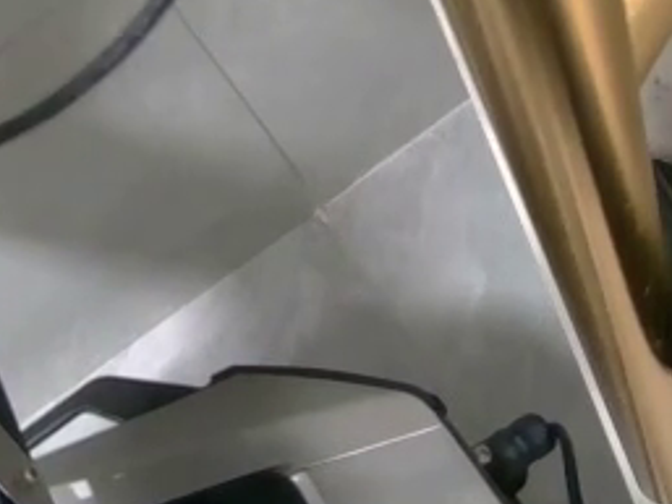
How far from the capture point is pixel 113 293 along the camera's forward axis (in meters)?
0.921

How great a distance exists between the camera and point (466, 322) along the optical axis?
0.862 meters

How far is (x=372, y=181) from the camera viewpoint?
96.4 centimetres

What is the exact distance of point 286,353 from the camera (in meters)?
0.978

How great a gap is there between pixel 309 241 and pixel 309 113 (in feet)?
0.625

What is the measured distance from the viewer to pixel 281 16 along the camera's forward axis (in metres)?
0.751

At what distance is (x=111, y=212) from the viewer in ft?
2.725

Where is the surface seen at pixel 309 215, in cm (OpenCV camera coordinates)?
(-3.2, -4.2, 96.1)

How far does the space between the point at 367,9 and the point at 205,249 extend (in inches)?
12.37

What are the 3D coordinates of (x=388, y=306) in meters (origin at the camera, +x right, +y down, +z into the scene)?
(0.052, 0.058, 0.923)

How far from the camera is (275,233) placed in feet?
3.140

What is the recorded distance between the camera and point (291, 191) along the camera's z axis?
3.016 feet

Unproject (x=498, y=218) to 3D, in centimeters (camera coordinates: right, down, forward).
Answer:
(15.8, -3.5, 87.7)

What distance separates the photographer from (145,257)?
0.899 m

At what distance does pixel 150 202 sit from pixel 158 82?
146 mm

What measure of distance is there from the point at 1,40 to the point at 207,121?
21.5 cm
